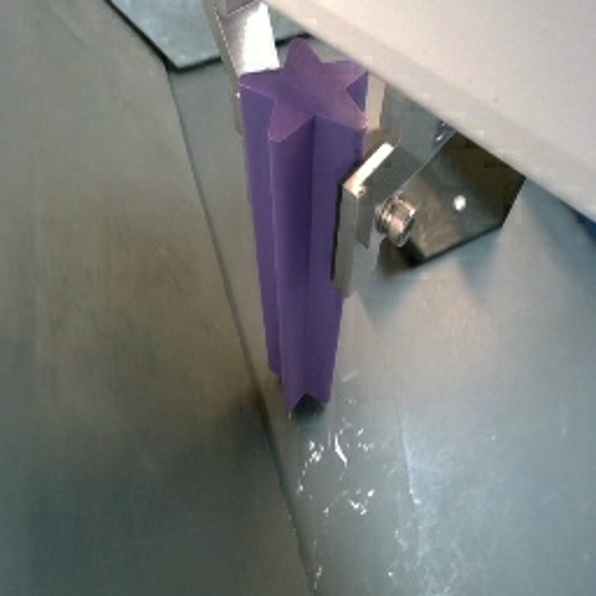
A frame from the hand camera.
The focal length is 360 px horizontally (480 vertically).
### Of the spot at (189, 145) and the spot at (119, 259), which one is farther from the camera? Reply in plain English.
Given the spot at (119, 259) and the spot at (189, 145), the farther one from the lens is the spot at (189, 145).

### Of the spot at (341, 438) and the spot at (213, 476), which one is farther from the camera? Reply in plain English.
Given the spot at (213, 476) and the spot at (341, 438), the farther one from the lens is the spot at (341, 438).

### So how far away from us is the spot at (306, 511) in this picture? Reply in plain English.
Measured from the camera, the spot at (306, 511) is 20.7 cm away.

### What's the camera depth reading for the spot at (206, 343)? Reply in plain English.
The spot at (206, 343) has a depth from the camera of 22.0 cm.

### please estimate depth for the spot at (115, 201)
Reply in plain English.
The camera sees the spot at (115, 201) at a depth of 22.9 cm.

